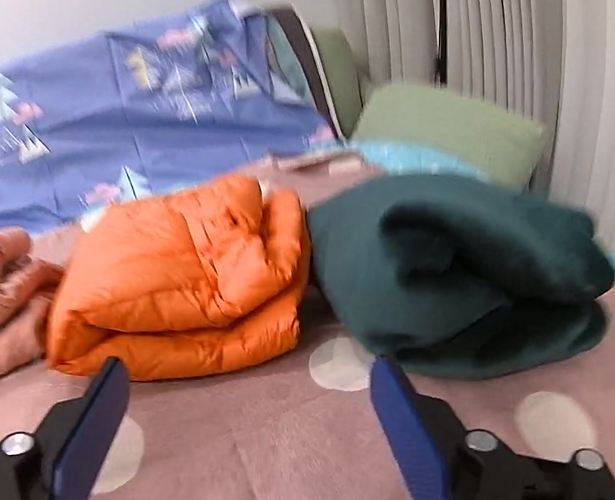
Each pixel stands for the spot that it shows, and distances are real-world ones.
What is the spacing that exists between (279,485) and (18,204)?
3.086 feet

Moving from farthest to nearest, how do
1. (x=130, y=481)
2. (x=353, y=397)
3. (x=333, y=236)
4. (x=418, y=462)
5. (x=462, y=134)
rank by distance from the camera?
(x=462, y=134) → (x=333, y=236) → (x=353, y=397) → (x=130, y=481) → (x=418, y=462)

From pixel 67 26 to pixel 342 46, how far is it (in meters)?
0.84

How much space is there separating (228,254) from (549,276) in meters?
0.26

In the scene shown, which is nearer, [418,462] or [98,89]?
[418,462]

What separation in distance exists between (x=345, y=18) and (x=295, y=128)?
1.935 feet

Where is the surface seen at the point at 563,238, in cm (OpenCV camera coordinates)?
(20.8, -1.1, 28.4)

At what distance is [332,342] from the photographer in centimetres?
33.6

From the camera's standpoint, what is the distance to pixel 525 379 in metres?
0.28

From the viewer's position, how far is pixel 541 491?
6.8 cm

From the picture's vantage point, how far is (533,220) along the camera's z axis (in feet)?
0.98

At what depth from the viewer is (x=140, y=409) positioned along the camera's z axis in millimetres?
279

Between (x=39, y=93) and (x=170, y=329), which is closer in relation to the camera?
(x=170, y=329)

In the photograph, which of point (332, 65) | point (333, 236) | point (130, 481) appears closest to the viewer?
point (130, 481)

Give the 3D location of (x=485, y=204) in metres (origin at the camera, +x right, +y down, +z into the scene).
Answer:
(0.131, -0.033, 0.279)

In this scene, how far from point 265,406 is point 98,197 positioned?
2.611 feet

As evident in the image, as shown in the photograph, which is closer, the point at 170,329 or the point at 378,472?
the point at 378,472

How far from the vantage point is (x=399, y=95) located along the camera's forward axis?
3.328 ft

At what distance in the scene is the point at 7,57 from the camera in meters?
0.84

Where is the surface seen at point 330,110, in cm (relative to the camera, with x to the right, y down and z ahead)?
(7.2, -39.9, 113.8)

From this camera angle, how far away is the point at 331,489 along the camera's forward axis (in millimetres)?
220

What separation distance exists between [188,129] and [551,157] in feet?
2.94

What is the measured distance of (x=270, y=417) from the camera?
0.27m
